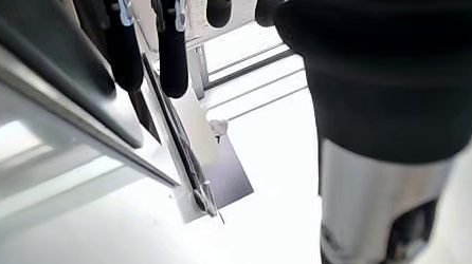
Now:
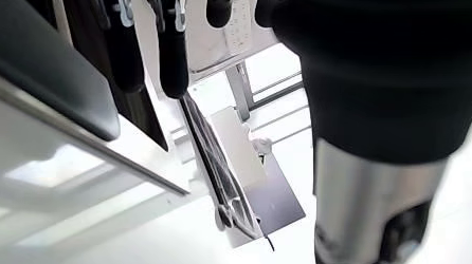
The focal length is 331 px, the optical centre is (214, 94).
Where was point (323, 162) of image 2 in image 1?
on the gripper
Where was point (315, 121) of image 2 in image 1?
on the gripper
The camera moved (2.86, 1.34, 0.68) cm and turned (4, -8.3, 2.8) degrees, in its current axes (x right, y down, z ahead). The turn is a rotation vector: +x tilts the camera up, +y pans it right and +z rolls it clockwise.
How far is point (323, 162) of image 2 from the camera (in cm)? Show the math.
Match in image 1: it moves with the camera, so can't triangulate
Depth ≈ 7.2 cm
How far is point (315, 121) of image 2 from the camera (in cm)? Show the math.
Match in image 1: it moves with the camera, so can't triangulate
Depth ≈ 7.0 cm
